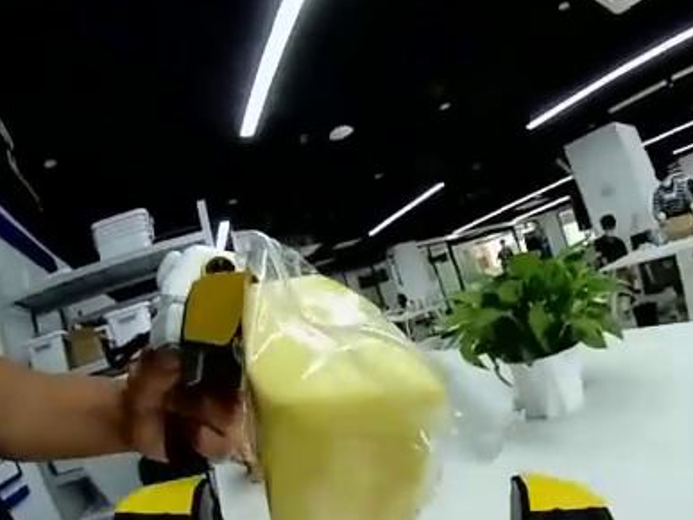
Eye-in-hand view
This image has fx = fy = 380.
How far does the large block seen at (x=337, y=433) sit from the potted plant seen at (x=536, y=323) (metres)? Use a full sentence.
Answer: distance from the potted plant seen at (x=536, y=323) to the large block seen at (x=337, y=433) is roughly 0.59 meters
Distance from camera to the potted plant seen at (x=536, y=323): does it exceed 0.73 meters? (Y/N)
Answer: N
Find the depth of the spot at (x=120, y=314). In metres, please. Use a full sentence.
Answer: The spot at (x=120, y=314) lies at roughly 1.84 meters from the camera.
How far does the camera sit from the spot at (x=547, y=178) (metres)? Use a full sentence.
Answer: The camera is separated from the spot at (x=547, y=178) by 5.34 meters.
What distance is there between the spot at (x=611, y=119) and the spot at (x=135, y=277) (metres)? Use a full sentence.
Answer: The spot at (x=135, y=277) lies at a distance from the spot at (x=611, y=119) of about 6.11 meters.
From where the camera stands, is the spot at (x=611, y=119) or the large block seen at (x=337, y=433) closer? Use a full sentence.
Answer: When the spot at (x=611, y=119) and the large block seen at (x=337, y=433) are compared by distance to the camera, the closer is the large block seen at (x=337, y=433).
